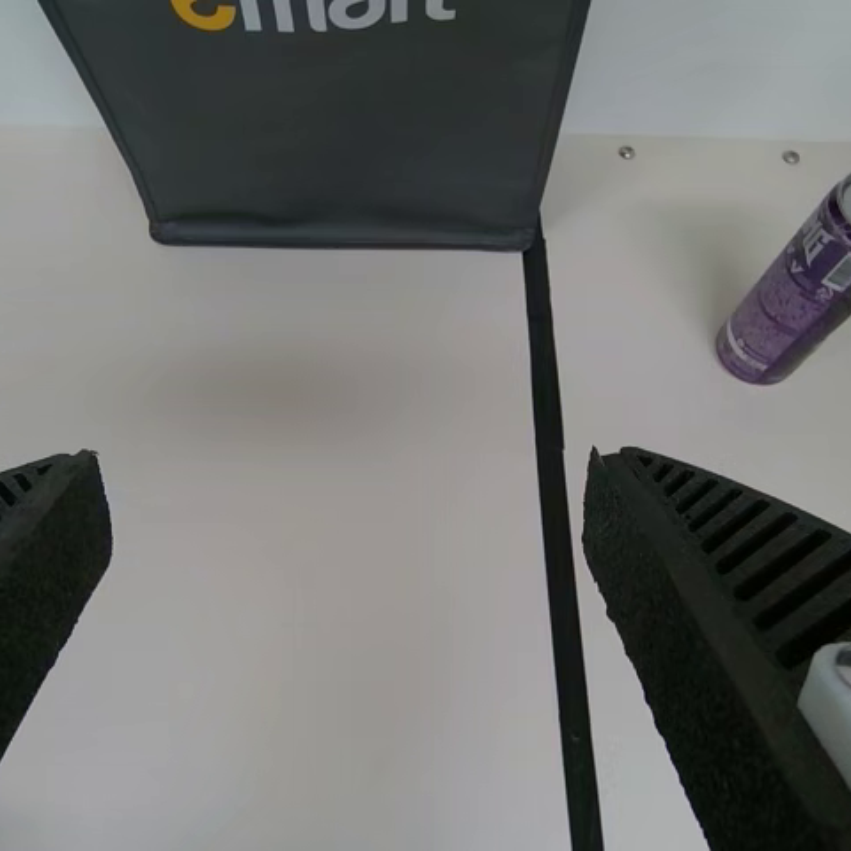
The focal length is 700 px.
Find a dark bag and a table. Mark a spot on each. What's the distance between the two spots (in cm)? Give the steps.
Dark bag: pixel (344, 149), depth ≈ 46.4 cm
Table: pixel (327, 355), depth ≈ 50.0 cm
Offset in the image plane ≈ 13.5 cm
Depth offset = 50.0 − 46.4 = 3.6 cm
Distance = √(offset in the image plane² + depth offset²) = √(13.5² + 3.6²) = 14.0 cm
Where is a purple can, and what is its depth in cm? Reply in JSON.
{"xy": [795, 311], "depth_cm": 42.2}
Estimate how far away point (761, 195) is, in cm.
57.1
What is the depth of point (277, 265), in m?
0.533
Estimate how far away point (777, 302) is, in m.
0.431
